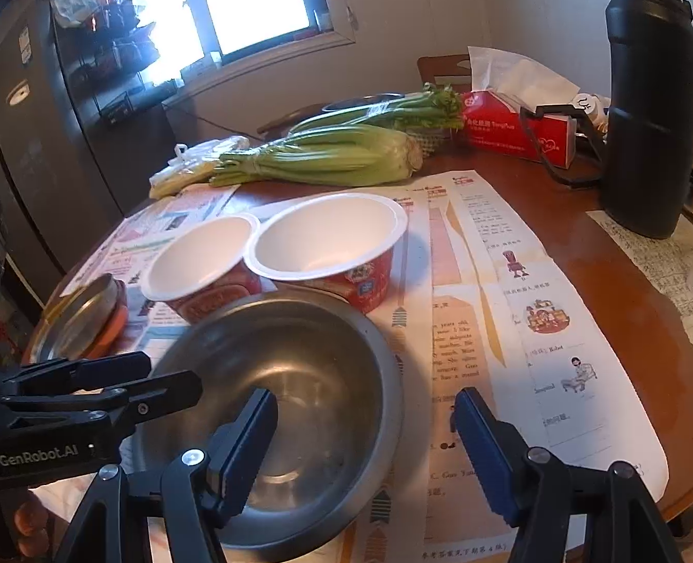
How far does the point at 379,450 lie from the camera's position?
0.335ft

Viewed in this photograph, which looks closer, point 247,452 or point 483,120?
point 247,452

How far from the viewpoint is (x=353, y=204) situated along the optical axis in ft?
0.77

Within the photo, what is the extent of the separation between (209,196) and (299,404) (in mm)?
462

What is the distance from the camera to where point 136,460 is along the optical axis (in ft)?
0.38

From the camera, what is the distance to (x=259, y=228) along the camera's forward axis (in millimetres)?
228

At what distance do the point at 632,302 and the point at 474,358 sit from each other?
5.52 inches

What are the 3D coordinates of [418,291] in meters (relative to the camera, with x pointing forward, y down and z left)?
(0.214, 0.006, -0.050)

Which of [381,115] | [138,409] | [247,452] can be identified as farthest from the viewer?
[381,115]

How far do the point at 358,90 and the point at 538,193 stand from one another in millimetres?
1206

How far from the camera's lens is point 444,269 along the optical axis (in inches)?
8.89

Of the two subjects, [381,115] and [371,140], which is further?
[381,115]

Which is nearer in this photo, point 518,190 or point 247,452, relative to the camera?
point 247,452

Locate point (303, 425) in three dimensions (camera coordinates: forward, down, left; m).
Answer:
(0.158, 0.078, 0.025)

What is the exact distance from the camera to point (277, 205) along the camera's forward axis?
0.38m

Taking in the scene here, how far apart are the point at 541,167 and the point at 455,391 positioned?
0.34 meters

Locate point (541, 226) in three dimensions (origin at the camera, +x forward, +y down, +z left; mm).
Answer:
(244, -54, -175)

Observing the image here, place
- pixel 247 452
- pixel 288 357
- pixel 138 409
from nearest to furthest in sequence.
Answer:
1. pixel 247 452
2. pixel 138 409
3. pixel 288 357

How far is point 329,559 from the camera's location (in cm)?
10.1

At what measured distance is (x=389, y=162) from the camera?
1.090ft

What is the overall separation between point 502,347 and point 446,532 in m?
0.11

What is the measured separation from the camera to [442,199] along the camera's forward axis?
0.31 m

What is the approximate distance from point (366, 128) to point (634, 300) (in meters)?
0.32
